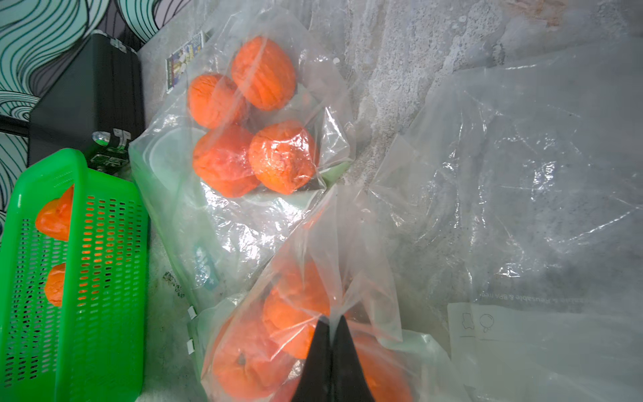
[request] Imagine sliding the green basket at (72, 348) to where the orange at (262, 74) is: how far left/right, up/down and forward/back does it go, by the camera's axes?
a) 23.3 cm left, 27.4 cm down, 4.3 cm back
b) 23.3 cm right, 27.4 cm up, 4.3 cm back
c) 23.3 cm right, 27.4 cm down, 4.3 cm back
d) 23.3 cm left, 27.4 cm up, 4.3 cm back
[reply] b
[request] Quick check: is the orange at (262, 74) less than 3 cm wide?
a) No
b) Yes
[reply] a
